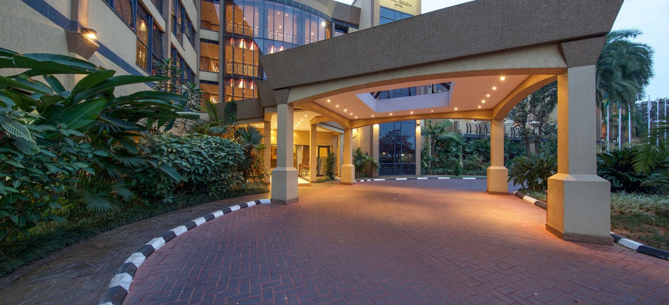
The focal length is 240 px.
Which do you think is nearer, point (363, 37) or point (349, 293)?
point (349, 293)

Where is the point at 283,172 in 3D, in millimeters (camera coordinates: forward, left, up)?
(8070, 1684, -657)

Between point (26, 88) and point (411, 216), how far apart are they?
25.5ft

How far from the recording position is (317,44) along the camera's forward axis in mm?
7215

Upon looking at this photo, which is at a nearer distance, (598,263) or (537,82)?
(598,263)

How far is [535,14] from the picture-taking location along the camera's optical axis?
15.6ft

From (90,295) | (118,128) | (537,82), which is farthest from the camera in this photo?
(537,82)

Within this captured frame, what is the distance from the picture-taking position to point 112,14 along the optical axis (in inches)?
296

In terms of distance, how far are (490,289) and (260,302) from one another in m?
2.79

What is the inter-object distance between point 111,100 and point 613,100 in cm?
2447

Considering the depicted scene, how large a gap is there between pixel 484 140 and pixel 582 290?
24.5 metres

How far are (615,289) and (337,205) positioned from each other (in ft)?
19.9

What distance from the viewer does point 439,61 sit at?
19.0ft

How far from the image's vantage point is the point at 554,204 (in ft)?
16.7

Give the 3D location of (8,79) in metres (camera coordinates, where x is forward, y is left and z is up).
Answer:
(3.39, 4.53, 1.02)

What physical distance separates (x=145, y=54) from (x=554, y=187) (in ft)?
46.6

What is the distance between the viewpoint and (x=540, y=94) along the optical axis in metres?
16.5

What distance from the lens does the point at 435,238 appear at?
15.9ft

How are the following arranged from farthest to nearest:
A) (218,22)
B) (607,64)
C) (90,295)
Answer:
(218,22) → (607,64) → (90,295)

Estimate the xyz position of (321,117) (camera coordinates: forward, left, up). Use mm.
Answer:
(13133, 710, 1878)

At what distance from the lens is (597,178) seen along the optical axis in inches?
182

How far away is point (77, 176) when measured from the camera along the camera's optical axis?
4.96 metres

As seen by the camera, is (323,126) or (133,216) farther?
(323,126)
